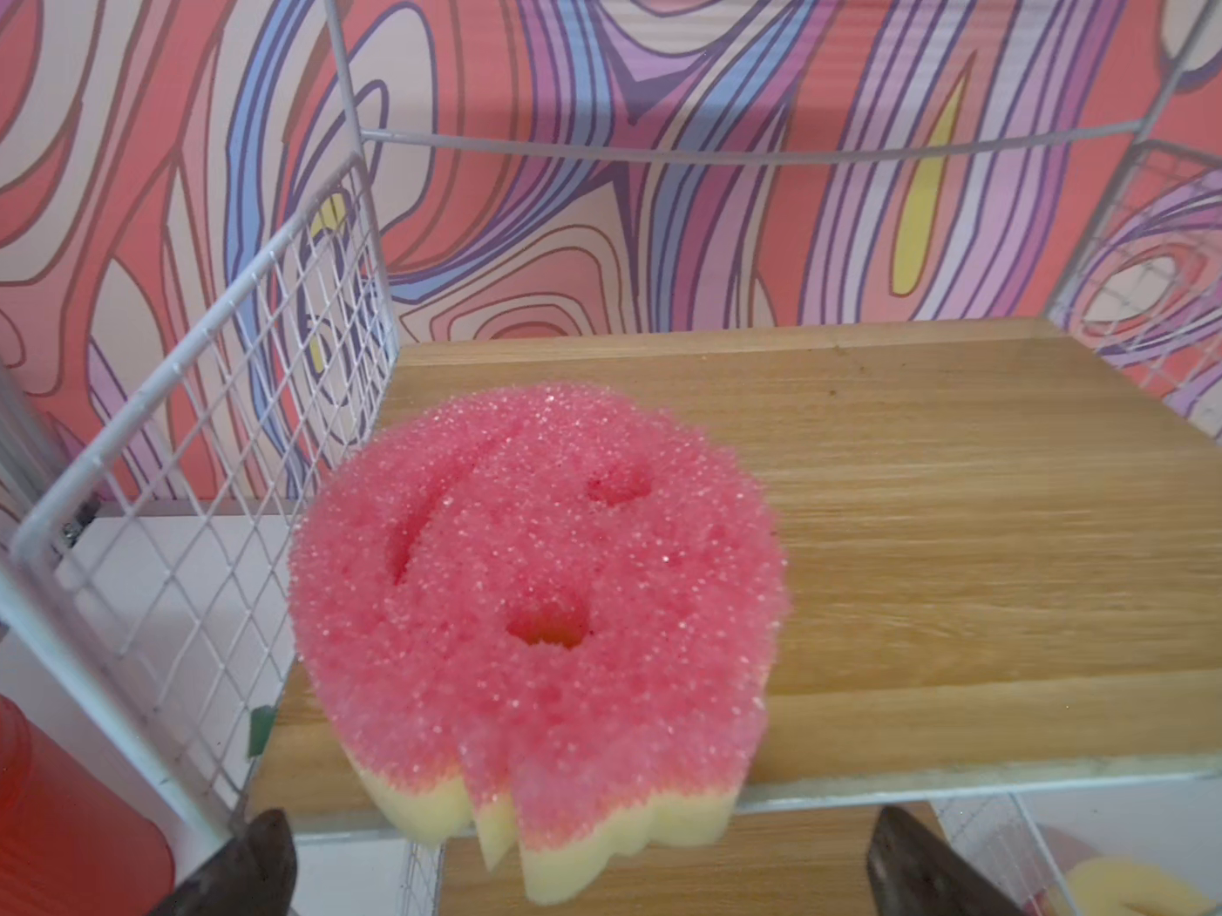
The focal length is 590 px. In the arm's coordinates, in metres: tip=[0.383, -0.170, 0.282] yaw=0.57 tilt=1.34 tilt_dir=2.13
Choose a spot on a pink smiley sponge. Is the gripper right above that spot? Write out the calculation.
Pink smiley sponge: at (533, 589)
Going straight down, the gripper lands at: (575, 852)
Offset right in the picture ≈ -0.008 m
Offset up in the picture ≈ 0.035 m
Picture right, in the arm's axes = (cos(yaw), sin(yaw)) = (cos(0.57), sin(0.57)) = (0.842, 0.540)
Picture up, in the arm's axes = (-sin(yaw), cos(yaw)) = (-0.540, 0.842)
Move = offset right × picture right + offset up × picture up = -0.008 × (0.842, 0.540) + 0.035 × (-0.540, 0.842) = (-0.026, 0.025) m
Target = tip + move = (0.383, -0.170) + (-0.026, 0.025) = (0.357, -0.145) m
Length of the move = √((-0.026)² + 0.025²) = 0.036 m
Lined up (within 0.02 m)? 0.036 ≥ 0.02, so no
